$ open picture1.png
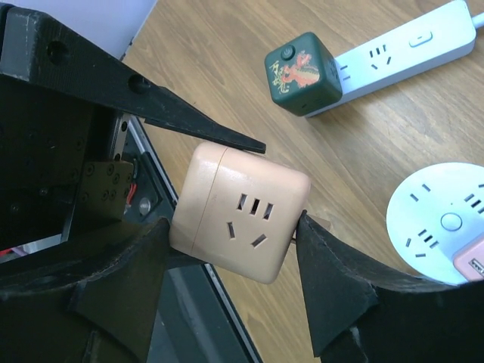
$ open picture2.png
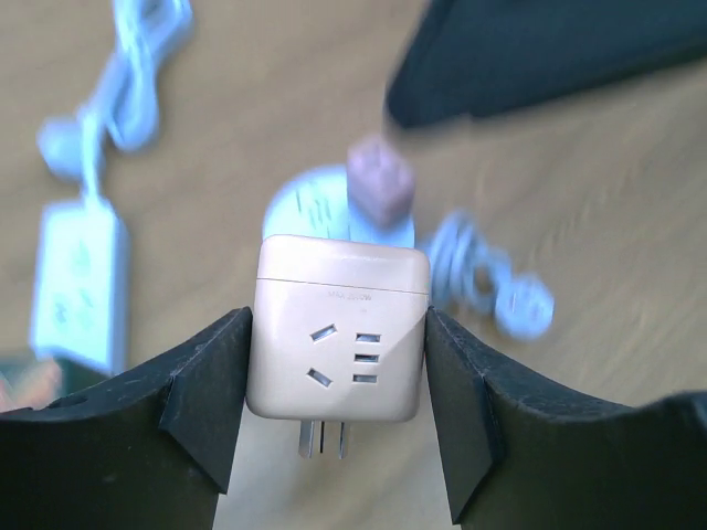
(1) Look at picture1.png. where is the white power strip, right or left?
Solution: right
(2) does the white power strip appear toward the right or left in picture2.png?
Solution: left
